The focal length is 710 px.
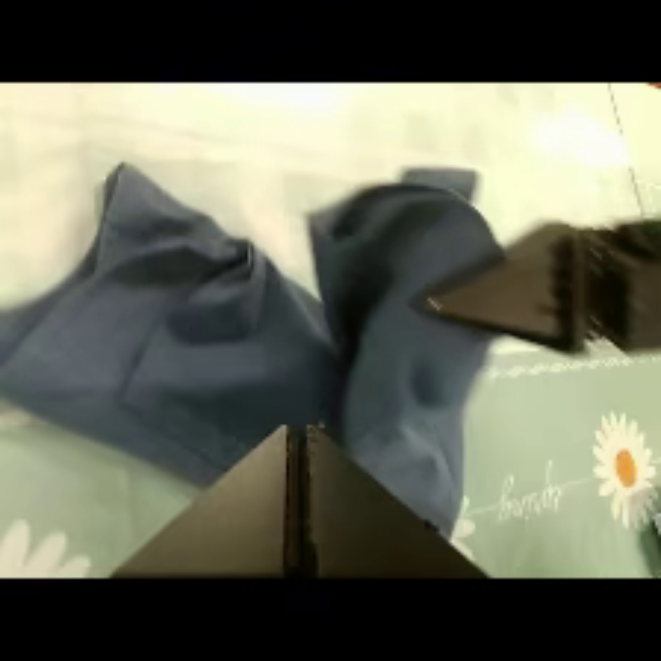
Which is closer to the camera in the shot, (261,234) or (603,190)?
(261,234)

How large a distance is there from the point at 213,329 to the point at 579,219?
1.640ft

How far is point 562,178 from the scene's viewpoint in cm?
78.6

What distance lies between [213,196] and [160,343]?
0.391ft

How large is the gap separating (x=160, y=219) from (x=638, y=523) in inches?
22.07

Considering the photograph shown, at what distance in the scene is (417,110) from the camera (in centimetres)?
66.0

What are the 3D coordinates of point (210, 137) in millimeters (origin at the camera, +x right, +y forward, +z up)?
(-69, 507, 147)

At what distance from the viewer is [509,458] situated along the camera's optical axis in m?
0.616

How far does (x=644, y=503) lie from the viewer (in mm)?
729

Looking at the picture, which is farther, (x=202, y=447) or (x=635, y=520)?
(x=635, y=520)

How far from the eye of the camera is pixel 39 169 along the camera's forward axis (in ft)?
1.388

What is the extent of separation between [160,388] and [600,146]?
66.9 centimetres

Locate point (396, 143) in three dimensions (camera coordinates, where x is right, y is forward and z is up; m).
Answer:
(0.079, 0.630, 0.177)

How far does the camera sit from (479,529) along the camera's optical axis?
22.44 inches

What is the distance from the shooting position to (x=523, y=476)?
621mm

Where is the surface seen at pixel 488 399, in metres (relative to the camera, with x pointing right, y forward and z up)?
(0.157, 0.618, -0.050)

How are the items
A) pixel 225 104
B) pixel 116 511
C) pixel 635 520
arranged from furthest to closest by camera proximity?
pixel 635 520 → pixel 225 104 → pixel 116 511

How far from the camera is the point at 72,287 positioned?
1.366ft

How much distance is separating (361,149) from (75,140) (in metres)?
0.251

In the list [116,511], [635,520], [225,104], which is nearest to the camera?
[116,511]

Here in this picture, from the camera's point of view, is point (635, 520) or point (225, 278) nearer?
point (225, 278)

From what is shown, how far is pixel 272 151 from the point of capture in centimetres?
53.9

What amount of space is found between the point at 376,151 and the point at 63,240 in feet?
0.975
